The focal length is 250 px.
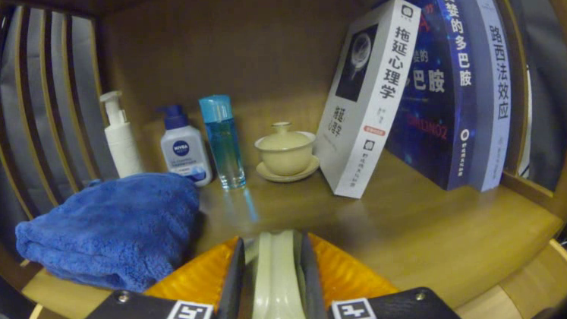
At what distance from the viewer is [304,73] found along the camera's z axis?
1.217 feet

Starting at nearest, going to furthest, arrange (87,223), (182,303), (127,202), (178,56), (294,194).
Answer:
(182,303), (87,223), (127,202), (294,194), (178,56)

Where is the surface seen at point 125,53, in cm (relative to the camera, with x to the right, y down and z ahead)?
(-26.9, -20.4, 32.5)

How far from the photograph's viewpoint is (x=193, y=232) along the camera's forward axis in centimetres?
24.3

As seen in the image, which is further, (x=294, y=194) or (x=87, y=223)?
(x=294, y=194)

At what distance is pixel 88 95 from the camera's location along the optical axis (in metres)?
0.299

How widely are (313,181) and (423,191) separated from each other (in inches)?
5.58

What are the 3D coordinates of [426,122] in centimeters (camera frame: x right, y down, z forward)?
(17.1, -4.7, 25.8)

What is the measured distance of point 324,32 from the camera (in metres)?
0.346

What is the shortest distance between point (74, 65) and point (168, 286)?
0.399 metres

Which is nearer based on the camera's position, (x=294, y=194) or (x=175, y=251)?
(x=175, y=251)

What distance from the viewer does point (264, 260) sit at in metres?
0.126

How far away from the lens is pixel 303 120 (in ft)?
1.307

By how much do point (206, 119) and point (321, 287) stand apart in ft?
0.875

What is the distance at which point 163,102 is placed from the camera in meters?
0.367

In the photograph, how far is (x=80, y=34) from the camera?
0.250 metres

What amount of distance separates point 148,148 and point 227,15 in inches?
11.42

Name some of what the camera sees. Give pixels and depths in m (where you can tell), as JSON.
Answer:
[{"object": "saucer", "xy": [299, 176], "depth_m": 0.318}, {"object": "white pump bottle", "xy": [121, 137], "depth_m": 0.301}, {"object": "wooden countertop", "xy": [429, 226], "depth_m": 0.193}, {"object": "folded blue towel", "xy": [118, 230], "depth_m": 0.153}, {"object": "clear blue bottle", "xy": [224, 141]}]
